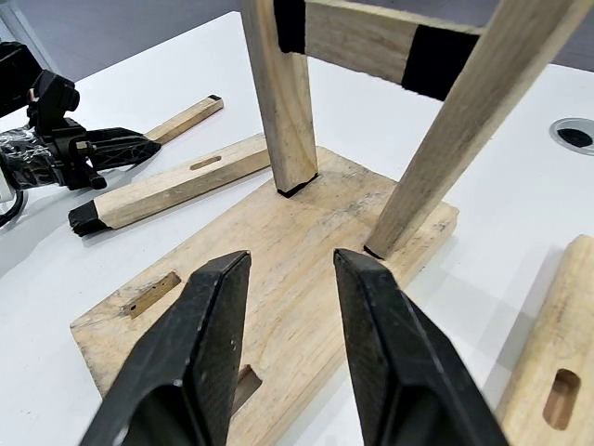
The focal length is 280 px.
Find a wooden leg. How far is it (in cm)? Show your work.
Location: (281, 78)
Endpoints: (258, 98), (308, 88)
Span in pixels = sqrt((308 - 258)^2 + (98 - 88)^2) = 51 px
Physical span: about 3.4 cm
Depth = focal length * physical span / span in pixels = 280 * 3.4 / 51 = 18.7 cm
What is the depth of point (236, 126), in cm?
34.6
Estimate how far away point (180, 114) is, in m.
0.356
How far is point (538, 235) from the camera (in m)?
0.201
